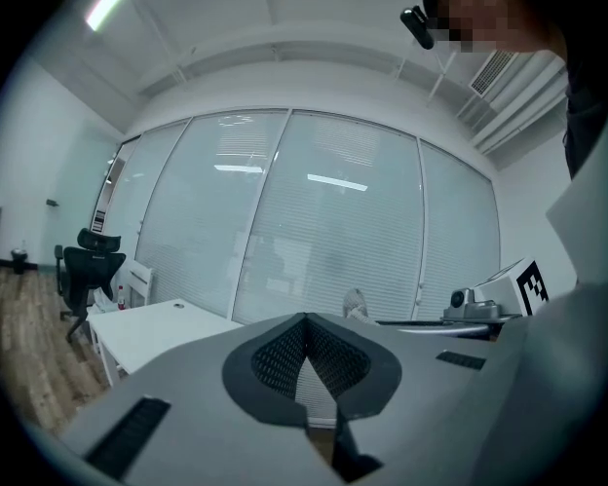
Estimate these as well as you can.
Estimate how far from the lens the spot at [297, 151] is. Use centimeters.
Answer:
91.1 centimeters
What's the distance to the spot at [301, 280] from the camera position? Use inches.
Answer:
30.9 inches
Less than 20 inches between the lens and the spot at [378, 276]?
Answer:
no
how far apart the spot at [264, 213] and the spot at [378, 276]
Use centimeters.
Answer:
75.5 centimeters
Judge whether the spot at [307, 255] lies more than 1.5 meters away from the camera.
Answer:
no
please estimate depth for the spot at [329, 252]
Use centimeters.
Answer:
80.3 centimeters
